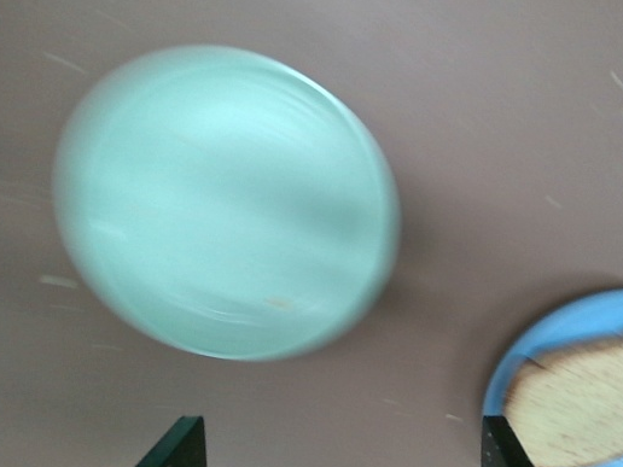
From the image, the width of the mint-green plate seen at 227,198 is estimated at 231 mm.
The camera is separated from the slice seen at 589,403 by 354 mm.
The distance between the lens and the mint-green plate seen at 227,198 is 310 mm.
